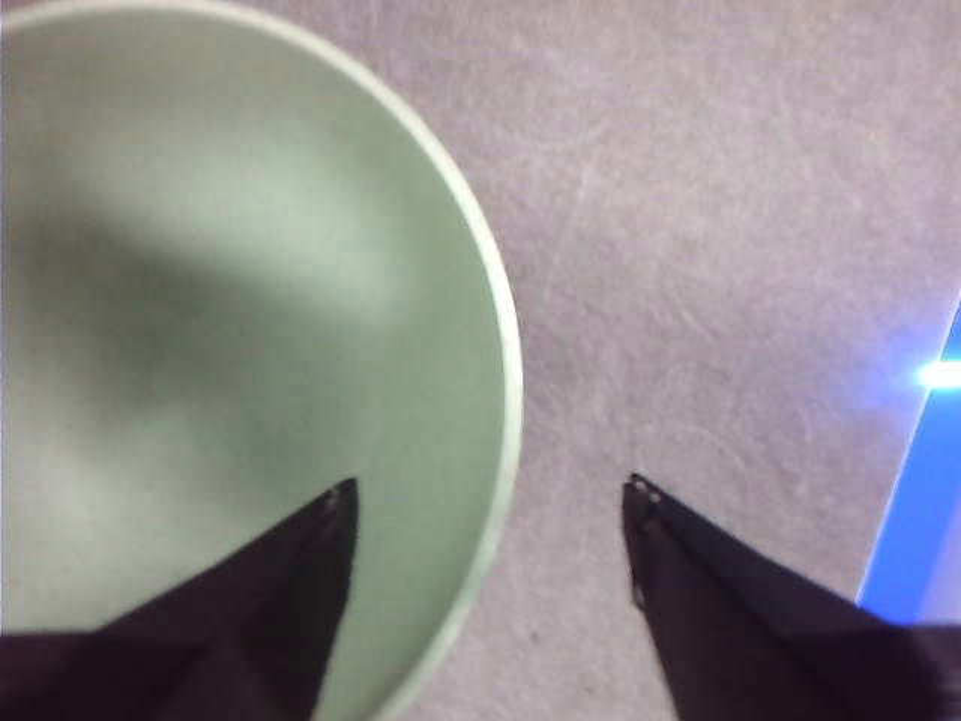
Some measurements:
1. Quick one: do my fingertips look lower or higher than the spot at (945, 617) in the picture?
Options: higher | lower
higher
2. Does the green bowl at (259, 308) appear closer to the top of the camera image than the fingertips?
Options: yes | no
yes
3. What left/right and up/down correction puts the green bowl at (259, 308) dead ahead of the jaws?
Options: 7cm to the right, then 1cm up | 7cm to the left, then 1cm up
7cm to the left, then 1cm up
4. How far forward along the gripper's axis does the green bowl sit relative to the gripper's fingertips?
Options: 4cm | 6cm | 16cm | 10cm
10cm
